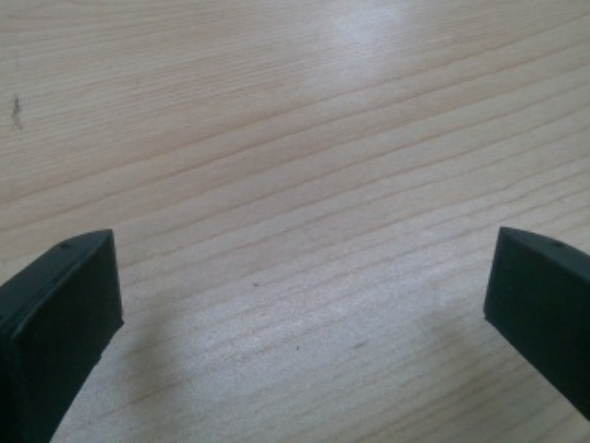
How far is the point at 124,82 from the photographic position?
0.498ft

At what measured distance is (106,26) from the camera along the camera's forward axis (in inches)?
6.61

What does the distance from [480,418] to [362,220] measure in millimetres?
60

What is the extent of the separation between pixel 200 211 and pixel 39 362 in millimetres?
72

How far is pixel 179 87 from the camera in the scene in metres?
0.15

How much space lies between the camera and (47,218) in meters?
0.12

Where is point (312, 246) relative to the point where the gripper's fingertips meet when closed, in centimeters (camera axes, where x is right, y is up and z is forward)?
(0.5, 0.0, 0.8)

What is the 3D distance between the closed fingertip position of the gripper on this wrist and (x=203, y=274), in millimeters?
27

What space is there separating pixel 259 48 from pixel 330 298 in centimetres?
10.8

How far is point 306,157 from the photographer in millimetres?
138

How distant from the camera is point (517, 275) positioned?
0.257ft

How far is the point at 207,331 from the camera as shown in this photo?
10.7 centimetres

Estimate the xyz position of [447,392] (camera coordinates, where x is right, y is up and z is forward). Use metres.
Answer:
(0.038, -0.043, 0.104)

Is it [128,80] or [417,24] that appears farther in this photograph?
[417,24]

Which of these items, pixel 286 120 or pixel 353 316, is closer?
pixel 353 316

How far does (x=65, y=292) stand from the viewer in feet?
0.21

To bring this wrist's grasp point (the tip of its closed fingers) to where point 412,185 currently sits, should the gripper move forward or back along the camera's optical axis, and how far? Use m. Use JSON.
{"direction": "forward", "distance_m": 0.020}

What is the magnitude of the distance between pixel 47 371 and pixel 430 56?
0.17 metres

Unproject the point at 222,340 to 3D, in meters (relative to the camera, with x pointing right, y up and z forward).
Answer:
(-0.020, -0.032, 0.106)

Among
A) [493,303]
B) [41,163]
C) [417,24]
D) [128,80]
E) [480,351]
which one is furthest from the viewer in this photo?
[417,24]

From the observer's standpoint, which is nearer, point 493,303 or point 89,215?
point 493,303

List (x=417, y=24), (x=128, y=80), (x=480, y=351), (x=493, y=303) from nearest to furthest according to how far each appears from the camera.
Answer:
(x=493, y=303), (x=480, y=351), (x=128, y=80), (x=417, y=24)

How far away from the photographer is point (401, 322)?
0.367 ft

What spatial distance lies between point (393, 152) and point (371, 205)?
2.4cm

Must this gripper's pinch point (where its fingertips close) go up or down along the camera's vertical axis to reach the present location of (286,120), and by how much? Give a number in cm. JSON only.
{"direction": "up", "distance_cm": 4.4}

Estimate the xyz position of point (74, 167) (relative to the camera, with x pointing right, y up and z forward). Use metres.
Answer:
(-0.076, 0.019, 0.131)
